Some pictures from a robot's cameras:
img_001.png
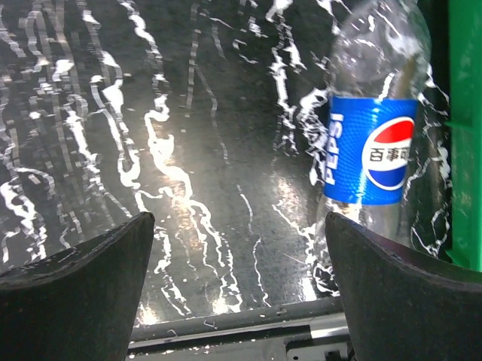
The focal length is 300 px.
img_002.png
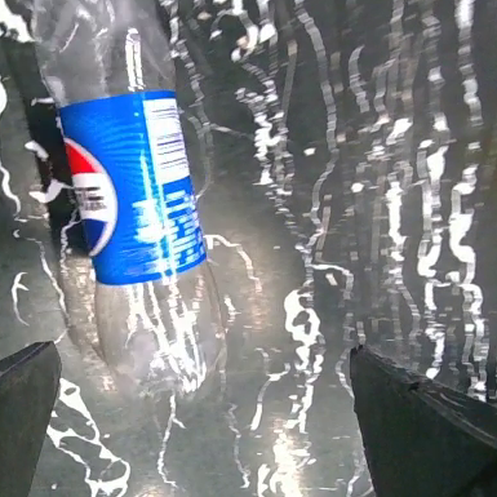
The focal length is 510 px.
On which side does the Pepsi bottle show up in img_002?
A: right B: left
B: left
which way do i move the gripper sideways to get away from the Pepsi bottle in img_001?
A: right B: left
B: left
